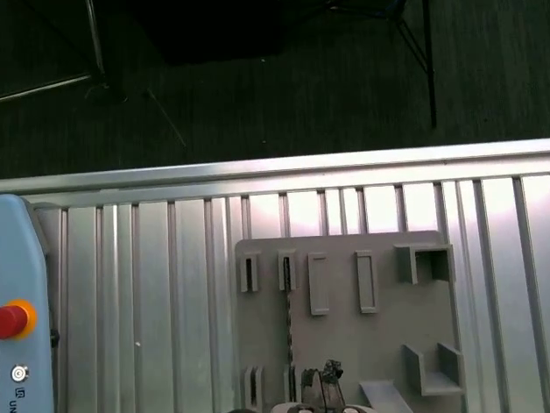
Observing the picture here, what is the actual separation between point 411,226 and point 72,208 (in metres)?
0.352

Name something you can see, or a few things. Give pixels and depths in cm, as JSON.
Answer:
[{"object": "pale blue box", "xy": [15, 261], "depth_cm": 31.7}]

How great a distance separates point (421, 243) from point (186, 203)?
23.9 centimetres

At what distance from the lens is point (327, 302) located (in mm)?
344

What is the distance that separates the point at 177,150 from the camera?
1.147 m

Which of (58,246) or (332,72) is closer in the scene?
(58,246)

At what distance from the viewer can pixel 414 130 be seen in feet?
3.781

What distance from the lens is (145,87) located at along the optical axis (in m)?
1.177

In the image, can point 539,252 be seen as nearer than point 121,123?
Yes

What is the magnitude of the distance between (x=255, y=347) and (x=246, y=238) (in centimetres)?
10.9

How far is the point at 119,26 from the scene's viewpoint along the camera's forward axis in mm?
1195

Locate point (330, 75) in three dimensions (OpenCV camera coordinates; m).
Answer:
(0.189, -0.444, 1.186)

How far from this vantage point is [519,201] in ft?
1.191

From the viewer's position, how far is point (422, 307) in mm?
348

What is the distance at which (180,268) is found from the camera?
35.2 centimetres

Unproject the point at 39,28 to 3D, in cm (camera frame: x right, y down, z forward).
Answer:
(-81.5, -61.6, 119.3)

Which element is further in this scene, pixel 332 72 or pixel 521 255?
pixel 332 72

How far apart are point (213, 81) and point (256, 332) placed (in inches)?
40.18
